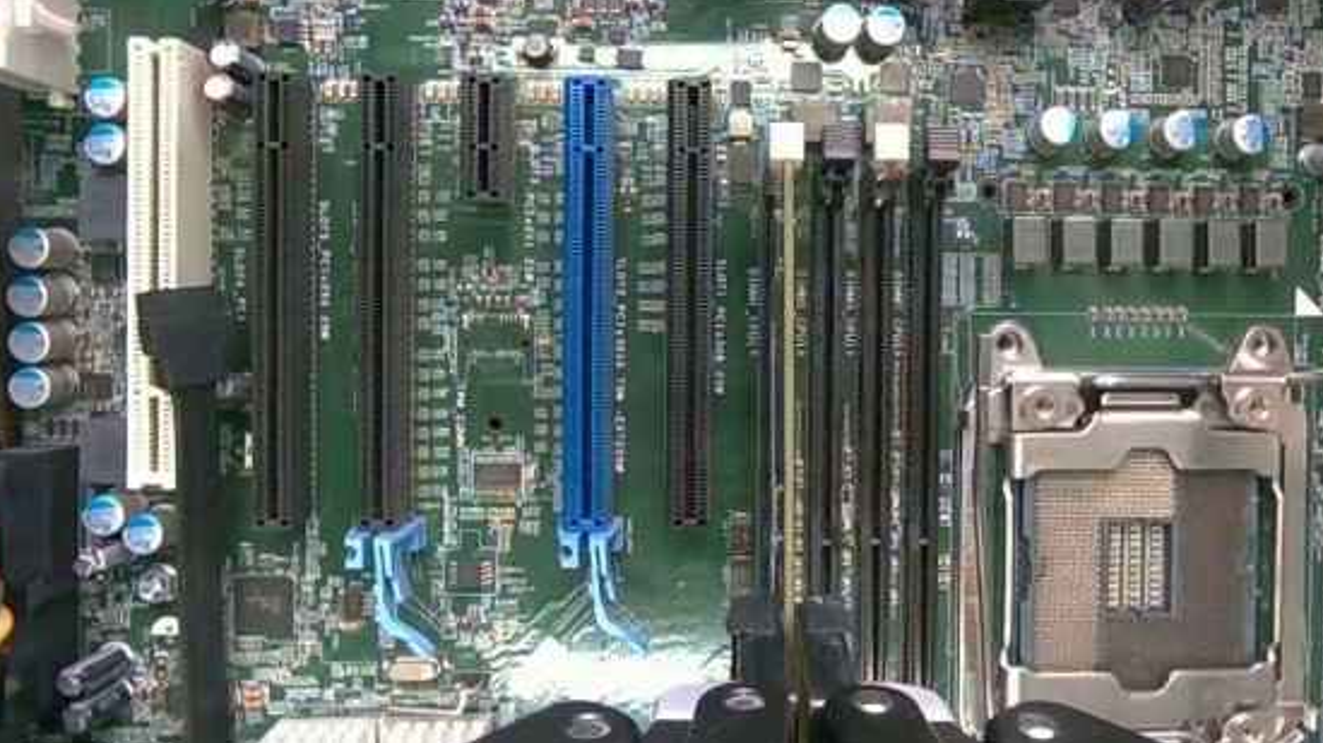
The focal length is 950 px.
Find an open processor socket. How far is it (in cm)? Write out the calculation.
Location: (1138, 561)
Endpoints: (1004, 550), (1302, 550)
Size in the image = 1302 - 1004 = 298 px
True size: about 6.7 cm
Depth = focal length * true size / size in the image = 950 * 6.7 / 298 = 21.4 cm
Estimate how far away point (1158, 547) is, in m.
0.202
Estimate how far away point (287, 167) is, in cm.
18.8
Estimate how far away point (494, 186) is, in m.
0.188
